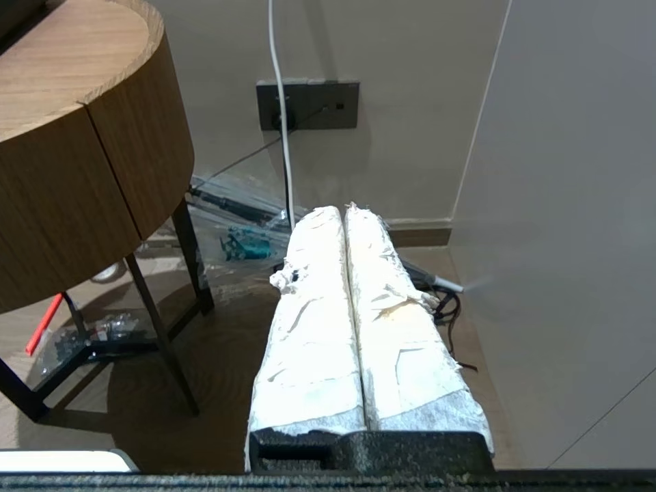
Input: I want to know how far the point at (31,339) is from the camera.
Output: 32.7 inches.
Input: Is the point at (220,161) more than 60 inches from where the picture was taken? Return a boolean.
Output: False
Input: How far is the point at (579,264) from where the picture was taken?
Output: 20.7 inches.
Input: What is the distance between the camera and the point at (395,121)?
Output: 31.6 inches.
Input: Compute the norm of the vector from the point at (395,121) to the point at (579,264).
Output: 16.1 inches.
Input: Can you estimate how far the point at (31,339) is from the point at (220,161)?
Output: 20.4 inches.
